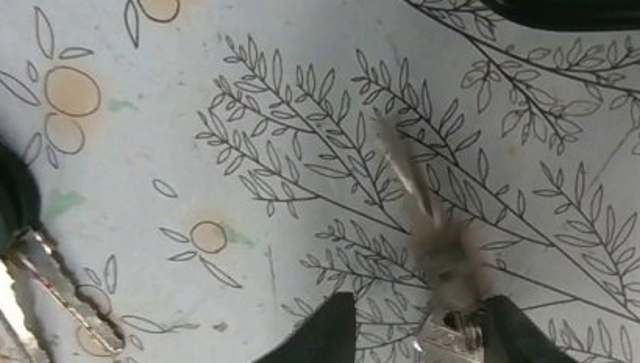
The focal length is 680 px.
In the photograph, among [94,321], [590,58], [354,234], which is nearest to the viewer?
[590,58]

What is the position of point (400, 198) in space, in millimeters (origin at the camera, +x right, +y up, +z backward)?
(18, -4, -147)

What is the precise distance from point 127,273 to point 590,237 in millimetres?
109

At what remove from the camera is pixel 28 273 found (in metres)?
0.173

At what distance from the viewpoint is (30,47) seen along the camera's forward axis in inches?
6.24

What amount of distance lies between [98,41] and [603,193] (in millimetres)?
112

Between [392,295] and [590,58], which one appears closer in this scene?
[590,58]

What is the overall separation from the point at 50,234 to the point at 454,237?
9.6 centimetres

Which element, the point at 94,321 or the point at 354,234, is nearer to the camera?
the point at 354,234

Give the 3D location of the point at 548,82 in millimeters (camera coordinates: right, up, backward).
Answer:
(46, 20, -133)

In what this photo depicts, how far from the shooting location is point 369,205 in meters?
0.150

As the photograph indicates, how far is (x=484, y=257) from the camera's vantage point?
0.480 feet

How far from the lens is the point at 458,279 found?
14.7 centimetres

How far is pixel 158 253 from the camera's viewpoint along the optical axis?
165 millimetres

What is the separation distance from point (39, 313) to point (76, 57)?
66 millimetres

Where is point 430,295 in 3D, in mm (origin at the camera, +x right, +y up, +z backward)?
(25, -26, -152)

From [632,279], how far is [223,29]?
0.103 meters

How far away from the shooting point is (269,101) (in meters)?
0.149

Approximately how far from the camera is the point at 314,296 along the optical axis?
159mm

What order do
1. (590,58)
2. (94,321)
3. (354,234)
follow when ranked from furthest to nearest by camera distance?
1. (94,321)
2. (354,234)
3. (590,58)

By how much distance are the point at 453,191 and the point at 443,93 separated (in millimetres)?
21

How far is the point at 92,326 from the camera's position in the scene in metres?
0.174
